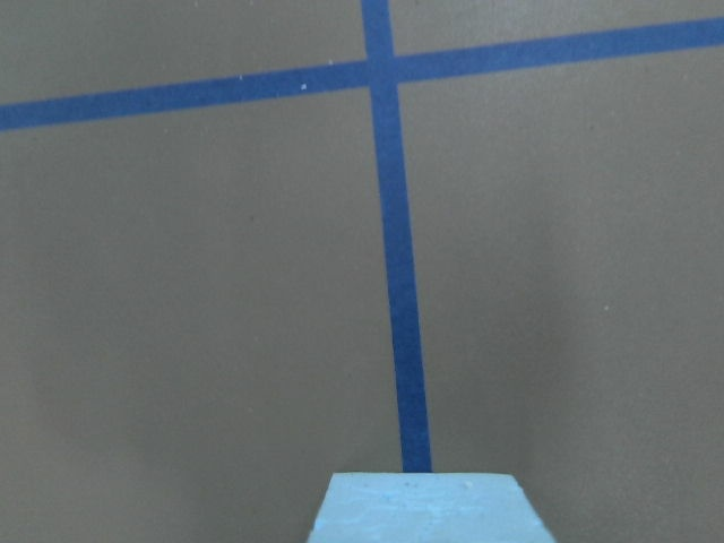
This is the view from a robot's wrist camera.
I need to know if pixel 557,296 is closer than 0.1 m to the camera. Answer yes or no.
No.
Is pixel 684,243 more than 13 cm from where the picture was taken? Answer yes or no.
Yes.
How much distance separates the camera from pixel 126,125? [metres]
Approximately 0.19 m.
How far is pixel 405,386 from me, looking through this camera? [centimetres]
Approximately 18 cm.
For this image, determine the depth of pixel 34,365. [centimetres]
Approximately 19 cm.
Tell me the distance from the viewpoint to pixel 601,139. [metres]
Approximately 0.18 m.
